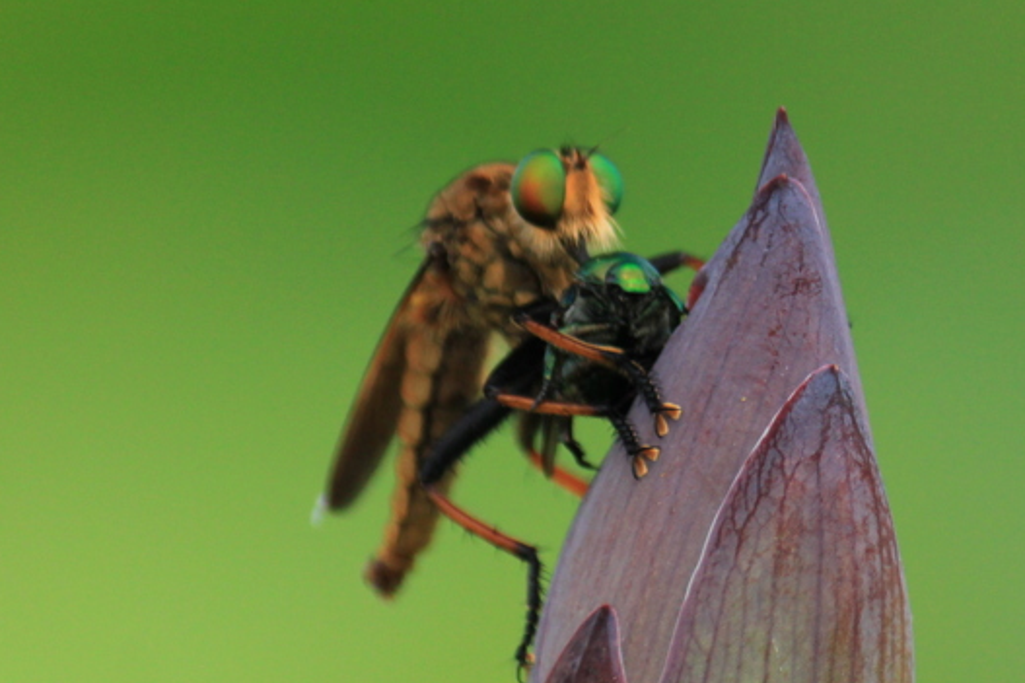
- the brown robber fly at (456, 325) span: 2.3 cm
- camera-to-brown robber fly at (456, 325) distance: 11.4 cm
